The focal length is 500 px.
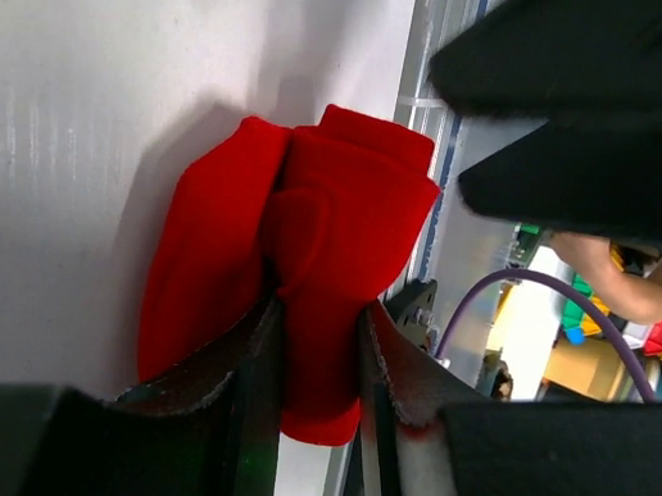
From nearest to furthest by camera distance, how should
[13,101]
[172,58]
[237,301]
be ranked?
1. [13,101]
2. [172,58]
3. [237,301]

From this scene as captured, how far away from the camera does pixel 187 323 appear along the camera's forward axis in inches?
4.33

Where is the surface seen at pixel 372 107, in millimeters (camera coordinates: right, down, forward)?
(16, -53, 187)

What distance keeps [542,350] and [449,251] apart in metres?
1.988

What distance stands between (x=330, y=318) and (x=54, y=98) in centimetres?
7.5

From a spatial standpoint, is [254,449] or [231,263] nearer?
[254,449]

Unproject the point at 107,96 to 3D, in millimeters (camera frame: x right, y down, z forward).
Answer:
(-40, -27, 89)

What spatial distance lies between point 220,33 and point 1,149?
0.170 feet

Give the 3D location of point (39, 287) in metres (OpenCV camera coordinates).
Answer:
(-0.051, 0.007, 0.089)

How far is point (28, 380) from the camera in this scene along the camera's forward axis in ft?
0.303

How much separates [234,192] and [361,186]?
0.101 feet

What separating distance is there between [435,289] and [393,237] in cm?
19.6

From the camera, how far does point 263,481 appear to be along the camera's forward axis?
10.6cm

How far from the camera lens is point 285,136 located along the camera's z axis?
0.397 ft

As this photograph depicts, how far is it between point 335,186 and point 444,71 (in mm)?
38

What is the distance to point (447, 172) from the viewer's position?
0.286 metres

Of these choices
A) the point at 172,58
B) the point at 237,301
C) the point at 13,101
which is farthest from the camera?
the point at 237,301

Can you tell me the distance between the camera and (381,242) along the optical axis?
4.85 inches

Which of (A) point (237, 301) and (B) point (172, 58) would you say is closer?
(B) point (172, 58)

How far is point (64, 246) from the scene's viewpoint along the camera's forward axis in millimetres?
91

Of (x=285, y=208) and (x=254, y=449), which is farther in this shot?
(x=285, y=208)

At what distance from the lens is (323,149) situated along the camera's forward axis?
12.2 centimetres

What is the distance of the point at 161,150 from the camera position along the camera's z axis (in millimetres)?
104
